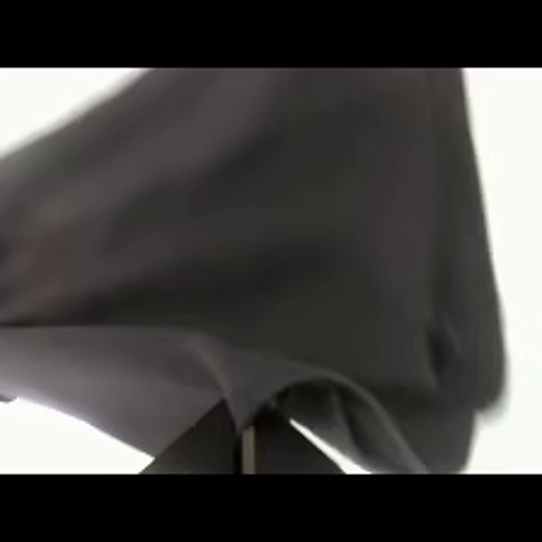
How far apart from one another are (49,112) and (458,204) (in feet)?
0.866

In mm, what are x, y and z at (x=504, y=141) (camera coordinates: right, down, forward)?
(91, -54, 188)

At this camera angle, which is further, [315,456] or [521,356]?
[521,356]

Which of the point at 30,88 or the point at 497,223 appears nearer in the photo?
the point at 497,223

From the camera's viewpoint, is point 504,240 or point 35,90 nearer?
point 504,240

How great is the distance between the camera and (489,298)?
206 mm

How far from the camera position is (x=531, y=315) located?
0.651ft

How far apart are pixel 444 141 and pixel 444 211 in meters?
0.025

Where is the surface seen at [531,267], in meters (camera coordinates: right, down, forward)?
(0.103, -0.012, 0.193)

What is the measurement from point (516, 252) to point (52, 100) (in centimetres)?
28.4

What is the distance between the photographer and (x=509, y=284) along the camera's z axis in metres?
0.200

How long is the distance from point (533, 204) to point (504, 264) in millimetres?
23

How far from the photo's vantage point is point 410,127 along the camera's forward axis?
20.3cm

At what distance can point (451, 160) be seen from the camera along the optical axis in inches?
7.89

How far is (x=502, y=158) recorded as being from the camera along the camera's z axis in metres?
0.189

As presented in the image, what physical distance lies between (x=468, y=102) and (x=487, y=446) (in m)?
0.133

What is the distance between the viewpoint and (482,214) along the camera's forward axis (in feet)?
0.652

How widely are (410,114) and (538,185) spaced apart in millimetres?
50

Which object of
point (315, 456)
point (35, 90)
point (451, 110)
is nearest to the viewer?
point (315, 456)

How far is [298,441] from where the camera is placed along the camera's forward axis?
0.149 meters

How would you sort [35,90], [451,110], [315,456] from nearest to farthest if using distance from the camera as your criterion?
1. [315,456]
2. [451,110]
3. [35,90]

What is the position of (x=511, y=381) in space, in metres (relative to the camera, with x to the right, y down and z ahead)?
(0.105, 0.030, 0.211)

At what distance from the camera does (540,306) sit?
0.195 m
